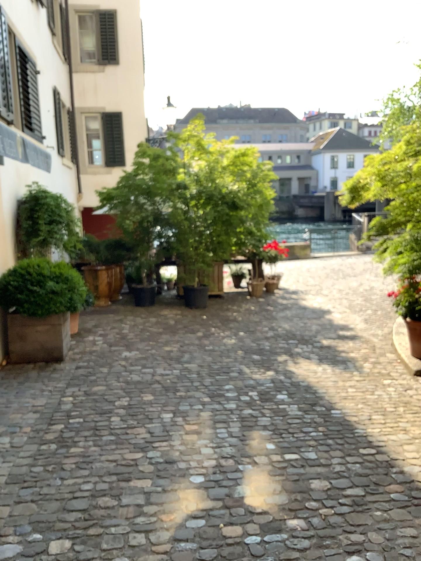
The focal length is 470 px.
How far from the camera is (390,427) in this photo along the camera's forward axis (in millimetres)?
3492

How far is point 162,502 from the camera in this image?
2.54m

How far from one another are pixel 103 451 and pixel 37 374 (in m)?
1.90

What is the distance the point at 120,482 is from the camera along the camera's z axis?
273cm

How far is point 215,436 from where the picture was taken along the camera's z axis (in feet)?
11.0

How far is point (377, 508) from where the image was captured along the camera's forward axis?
8.13 ft

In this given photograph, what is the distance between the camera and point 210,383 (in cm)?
447

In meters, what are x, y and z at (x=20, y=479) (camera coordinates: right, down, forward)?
(-1.12, 1.18, 2.78)

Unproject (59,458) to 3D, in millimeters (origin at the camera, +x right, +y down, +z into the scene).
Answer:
(-968, 1141, 3016)

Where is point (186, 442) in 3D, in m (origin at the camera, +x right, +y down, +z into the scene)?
(-0.17, 1.12, 3.24)

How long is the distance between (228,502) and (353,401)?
6.09 feet

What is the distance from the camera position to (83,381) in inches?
177

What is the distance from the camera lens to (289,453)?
3.07 m

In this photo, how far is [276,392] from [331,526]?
191cm

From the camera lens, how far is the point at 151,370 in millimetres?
4871
